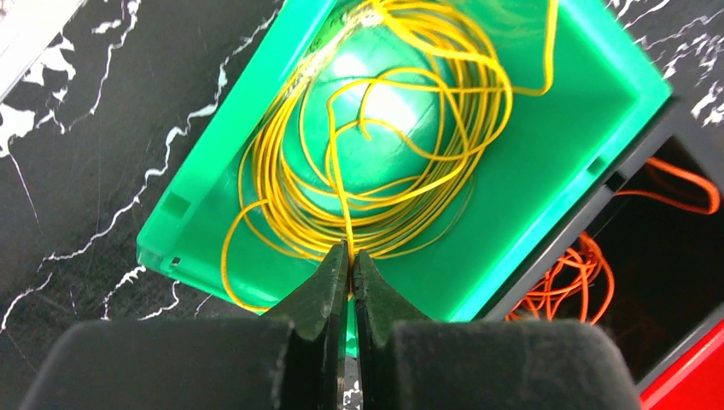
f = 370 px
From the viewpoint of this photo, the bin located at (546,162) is 0.143 meters away.
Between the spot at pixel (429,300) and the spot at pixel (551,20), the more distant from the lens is the spot at pixel (429,300).
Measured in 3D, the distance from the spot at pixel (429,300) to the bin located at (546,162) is 0.073 meters.
